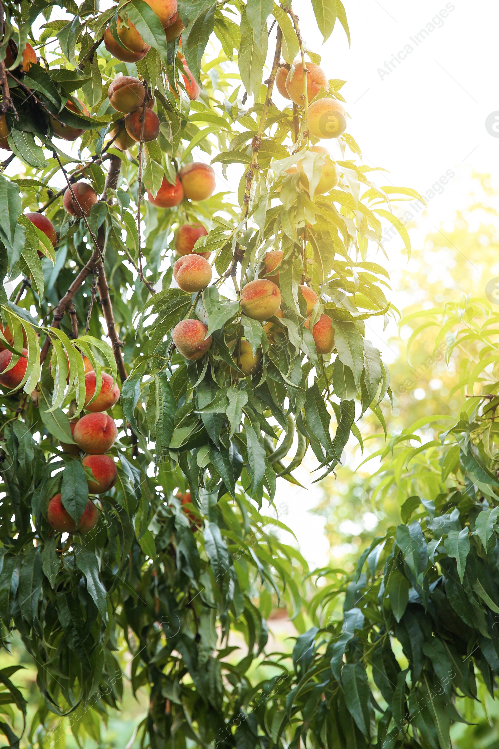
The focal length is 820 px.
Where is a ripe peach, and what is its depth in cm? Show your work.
Location: (325, 175)
Edges: (319, 145), (323, 194)
Size in the image = √((323 - 319)² + (194 - 145)²) = 49 px
Real size ≈ 6.8 cm
Depth = focal length · real size / size in the image = 820 · 6.8 / 49 = 113.8 cm
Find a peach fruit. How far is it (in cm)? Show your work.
Location: (311, 81)
Edges: (289, 96), (321, 68)
Size in the image = √((321 - 289)² + (96 - 68)²) = 43 px
Real size ≈ 6.4 cm
Depth = focal length · real size / size in the image = 820 · 6.4 / 43 = 122.0 cm
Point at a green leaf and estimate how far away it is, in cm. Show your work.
Location: (251, 55)
Edges: (244, 8), (252, 94)
Size in the image = √((252 - 244)² + (94 - 8)²) = 86 px
Real size ≈ 11.9 cm
Depth = focal length · real size / size in the image = 820 · 11.9 / 86 = 113.5 cm
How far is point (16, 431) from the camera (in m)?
1.48
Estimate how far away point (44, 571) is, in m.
1.43
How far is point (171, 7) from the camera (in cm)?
122.2
